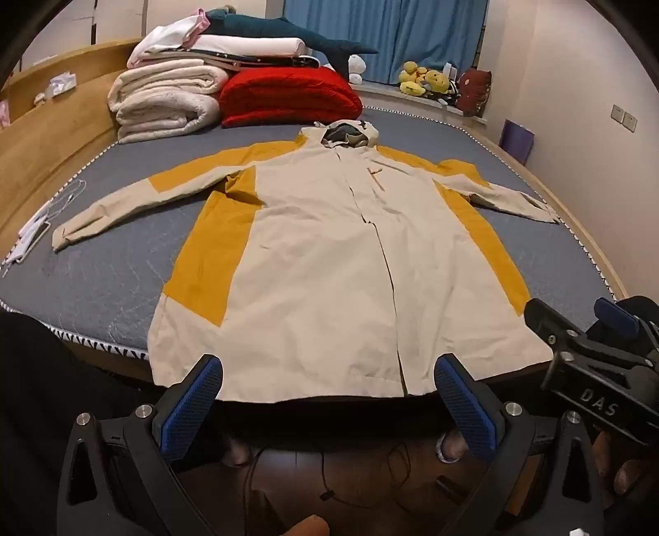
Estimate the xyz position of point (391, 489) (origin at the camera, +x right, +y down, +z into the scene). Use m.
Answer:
(0.148, 0.488, 0.427)

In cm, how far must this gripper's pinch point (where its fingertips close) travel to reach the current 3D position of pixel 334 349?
13.7

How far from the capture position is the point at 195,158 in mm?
634

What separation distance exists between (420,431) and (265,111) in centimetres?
119.1

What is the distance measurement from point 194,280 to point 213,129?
869 mm

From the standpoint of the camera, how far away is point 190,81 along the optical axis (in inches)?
26.99

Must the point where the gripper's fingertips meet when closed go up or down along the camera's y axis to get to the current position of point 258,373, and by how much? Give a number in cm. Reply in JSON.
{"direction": "down", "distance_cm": 6.5}

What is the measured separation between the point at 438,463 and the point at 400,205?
62.5cm

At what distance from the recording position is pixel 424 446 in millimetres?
501

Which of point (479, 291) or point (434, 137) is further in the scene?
point (434, 137)

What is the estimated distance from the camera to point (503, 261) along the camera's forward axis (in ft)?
1.311

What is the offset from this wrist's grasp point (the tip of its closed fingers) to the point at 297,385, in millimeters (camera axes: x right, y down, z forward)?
(-30, 72, 110)

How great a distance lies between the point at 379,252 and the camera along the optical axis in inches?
13.47

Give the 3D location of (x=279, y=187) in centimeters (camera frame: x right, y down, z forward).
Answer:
(-9.9, -18.7, 48.9)

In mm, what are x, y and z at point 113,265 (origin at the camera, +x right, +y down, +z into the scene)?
(-385, -24, 336)

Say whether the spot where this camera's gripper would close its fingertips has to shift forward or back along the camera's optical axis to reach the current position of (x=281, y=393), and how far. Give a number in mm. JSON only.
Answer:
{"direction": "forward", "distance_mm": 105}

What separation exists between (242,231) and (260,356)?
0.728 ft

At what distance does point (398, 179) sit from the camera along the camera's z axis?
1.941 feet

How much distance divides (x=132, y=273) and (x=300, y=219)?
309mm

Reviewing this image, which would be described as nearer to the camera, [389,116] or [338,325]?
[338,325]

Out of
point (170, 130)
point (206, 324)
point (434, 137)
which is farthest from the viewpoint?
point (434, 137)

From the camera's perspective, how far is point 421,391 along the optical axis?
24.6 centimetres

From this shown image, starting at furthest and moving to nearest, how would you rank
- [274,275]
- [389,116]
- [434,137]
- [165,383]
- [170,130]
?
1. [389,116]
2. [434,137]
3. [170,130]
4. [274,275]
5. [165,383]

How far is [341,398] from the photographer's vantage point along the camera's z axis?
237 millimetres

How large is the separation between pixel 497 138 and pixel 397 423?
1.745 metres

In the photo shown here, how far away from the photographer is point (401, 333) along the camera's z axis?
26.9 centimetres

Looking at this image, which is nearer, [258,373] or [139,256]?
[258,373]
